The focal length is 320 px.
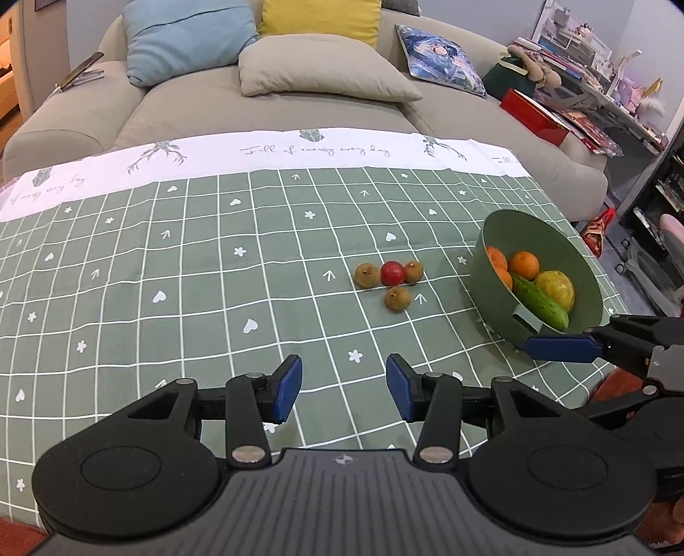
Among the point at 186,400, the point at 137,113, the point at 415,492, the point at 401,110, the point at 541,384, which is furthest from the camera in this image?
the point at 401,110

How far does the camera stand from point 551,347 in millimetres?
164

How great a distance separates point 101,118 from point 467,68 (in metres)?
1.22

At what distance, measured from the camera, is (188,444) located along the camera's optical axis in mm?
59

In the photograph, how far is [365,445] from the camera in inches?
9.79

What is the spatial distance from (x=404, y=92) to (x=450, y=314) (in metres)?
0.63

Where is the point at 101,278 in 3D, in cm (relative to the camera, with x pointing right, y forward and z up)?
(-28.4, 29.4, 0.8)

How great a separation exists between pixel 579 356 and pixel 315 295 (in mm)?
256

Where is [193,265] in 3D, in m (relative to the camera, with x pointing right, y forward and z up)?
(-0.168, 0.330, 0.022)

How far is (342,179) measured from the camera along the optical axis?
0.48 m

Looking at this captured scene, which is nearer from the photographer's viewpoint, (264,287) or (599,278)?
(264,287)

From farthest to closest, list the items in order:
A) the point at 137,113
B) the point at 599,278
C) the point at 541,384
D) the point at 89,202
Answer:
the point at 137,113 → the point at 599,278 → the point at 89,202 → the point at 541,384

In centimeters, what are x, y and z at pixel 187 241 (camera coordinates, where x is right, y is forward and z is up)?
(-18.8, 35.0, 5.4)

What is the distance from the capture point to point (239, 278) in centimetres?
33.2

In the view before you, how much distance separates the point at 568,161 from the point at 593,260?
26.15 inches

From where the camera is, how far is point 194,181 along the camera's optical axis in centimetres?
42.4

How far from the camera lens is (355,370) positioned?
29.3 centimetres

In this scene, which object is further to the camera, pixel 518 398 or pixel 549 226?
pixel 549 226

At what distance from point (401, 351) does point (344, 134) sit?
459 millimetres

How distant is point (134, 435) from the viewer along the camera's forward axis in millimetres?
57

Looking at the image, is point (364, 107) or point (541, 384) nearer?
point (541, 384)

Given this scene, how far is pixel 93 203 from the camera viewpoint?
365 millimetres

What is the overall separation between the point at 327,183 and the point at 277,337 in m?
0.27
